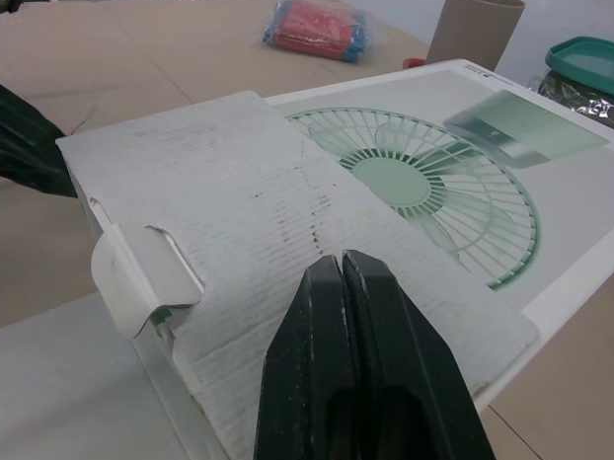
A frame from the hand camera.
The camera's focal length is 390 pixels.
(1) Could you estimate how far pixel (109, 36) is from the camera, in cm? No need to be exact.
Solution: The depth is 43 cm.
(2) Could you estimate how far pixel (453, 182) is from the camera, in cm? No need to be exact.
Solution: The depth is 15 cm.
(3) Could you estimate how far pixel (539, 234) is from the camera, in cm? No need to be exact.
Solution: The depth is 13 cm.
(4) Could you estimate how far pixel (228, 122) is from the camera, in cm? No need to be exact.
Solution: The depth is 15 cm.
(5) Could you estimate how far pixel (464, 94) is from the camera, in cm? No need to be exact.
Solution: The depth is 21 cm.
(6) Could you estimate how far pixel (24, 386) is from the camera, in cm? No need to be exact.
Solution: The depth is 16 cm.
